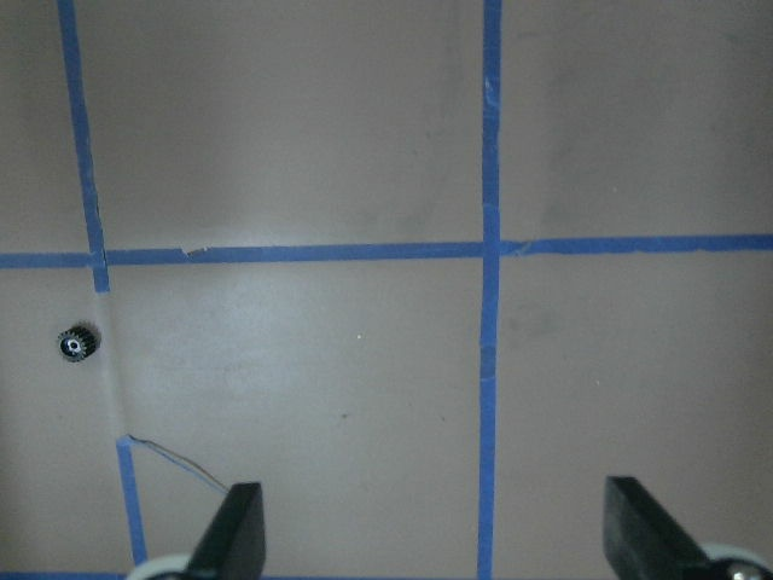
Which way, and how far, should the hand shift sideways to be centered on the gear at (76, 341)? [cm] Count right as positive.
-21.5

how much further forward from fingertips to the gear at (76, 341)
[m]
0.204

